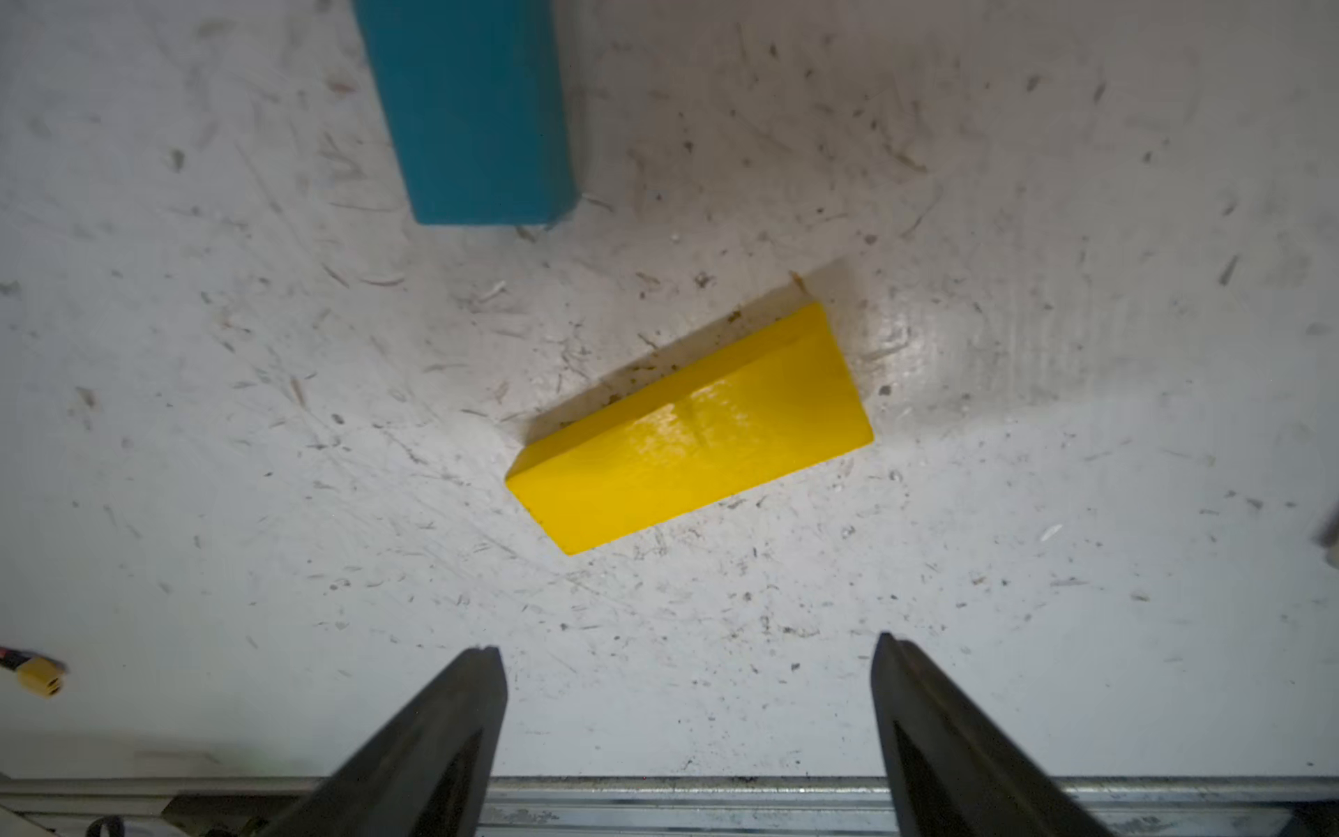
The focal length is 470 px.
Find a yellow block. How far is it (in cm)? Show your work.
Location: (690, 432)
Endpoints: (527, 510), (848, 370)
Size in pixels = √((848 - 527)² + (510 - 370)²) = 350 px
True size ≈ 8.7 cm
Distance = focal length × true size / size in pixels = 470 × 8.7 / 350 = 11.7 cm
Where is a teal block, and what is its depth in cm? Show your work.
Location: (473, 109)
Endpoints: (386, 121), (562, 96)
Size in pixels = √((562 - 386)² + (121 - 96)²) = 178 px
True size ≈ 3.2 cm
Distance = focal length × true size / size in pixels = 470 × 3.2 / 178 = 8.4 cm
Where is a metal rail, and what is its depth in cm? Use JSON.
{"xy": [723, 798], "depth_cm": 22.0}
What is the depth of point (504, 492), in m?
0.14
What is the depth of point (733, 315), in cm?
11.0
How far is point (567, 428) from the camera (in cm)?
12.6
